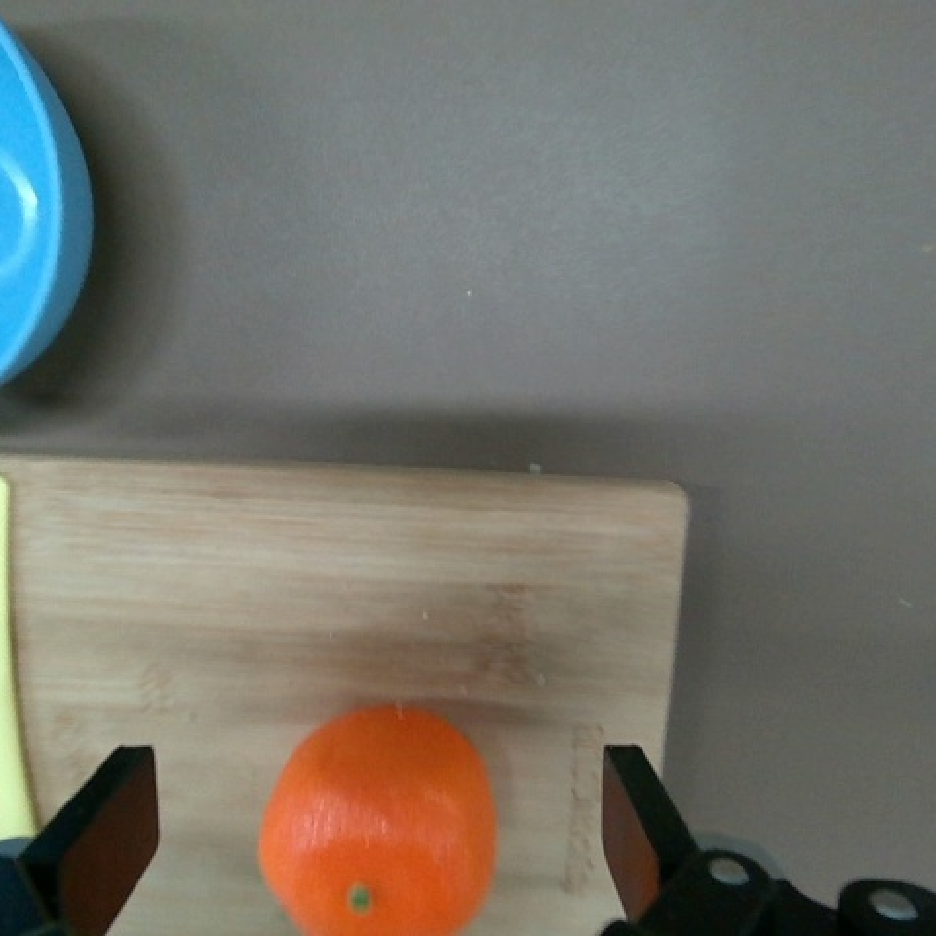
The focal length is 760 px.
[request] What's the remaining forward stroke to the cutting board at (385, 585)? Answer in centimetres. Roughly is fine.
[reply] 9 cm
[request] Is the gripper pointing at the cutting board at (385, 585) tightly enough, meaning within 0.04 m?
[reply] Yes
